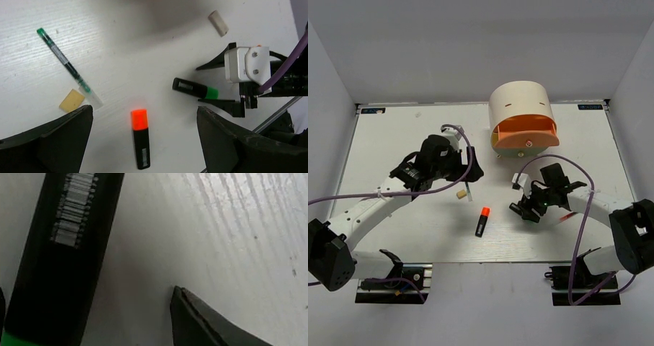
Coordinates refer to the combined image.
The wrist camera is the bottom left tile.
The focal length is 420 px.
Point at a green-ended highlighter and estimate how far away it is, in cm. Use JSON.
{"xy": [62, 268], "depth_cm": 13.6}
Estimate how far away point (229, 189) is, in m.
0.141
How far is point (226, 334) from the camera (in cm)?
9.9
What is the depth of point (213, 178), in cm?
14.1
